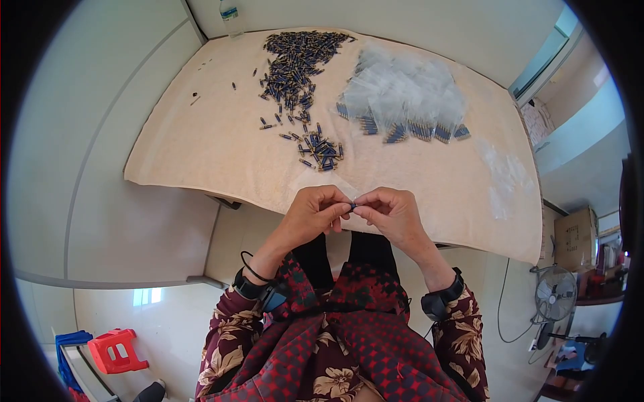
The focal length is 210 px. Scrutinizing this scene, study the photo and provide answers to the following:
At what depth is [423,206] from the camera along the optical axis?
0.380m

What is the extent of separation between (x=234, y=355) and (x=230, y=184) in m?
0.330

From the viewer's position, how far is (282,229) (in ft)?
0.938

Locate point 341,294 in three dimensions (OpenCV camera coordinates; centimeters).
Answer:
(4.4, 20.8, 44.5)

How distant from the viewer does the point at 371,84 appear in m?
0.426

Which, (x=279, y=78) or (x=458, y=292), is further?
(x=279, y=78)

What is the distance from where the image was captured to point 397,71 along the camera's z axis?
1.398ft

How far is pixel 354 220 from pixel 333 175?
0.324 feet

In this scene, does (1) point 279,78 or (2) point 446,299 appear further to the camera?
(1) point 279,78

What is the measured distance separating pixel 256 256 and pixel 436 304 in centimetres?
29.4

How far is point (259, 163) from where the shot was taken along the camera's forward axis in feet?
1.364

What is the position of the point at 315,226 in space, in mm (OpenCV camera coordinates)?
(-9, 30, 283)

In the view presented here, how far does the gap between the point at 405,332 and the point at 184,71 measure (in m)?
1.033

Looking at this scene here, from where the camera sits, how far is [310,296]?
1.529 feet

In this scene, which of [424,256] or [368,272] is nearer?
[424,256]

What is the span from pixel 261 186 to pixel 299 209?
0.153m

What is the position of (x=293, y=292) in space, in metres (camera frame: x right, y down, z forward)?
(-0.074, 0.228, 0.501)

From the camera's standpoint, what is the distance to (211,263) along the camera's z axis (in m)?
1.138

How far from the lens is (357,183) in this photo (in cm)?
39.9

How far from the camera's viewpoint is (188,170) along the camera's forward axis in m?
0.421

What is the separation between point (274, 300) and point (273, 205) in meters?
0.179
